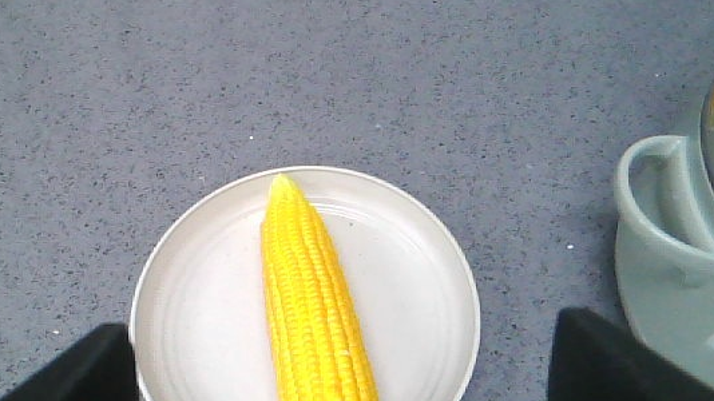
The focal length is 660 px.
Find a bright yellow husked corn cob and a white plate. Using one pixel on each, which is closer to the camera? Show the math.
Bright yellow husked corn cob: at (325, 382), depth ≈ 32.6 cm
White plate: at (198, 329), depth ≈ 38.4 cm
Comparison: 32.6 < 38.4
Closer: bright yellow husked corn cob
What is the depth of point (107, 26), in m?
0.545
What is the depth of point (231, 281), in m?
0.402
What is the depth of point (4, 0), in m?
0.561
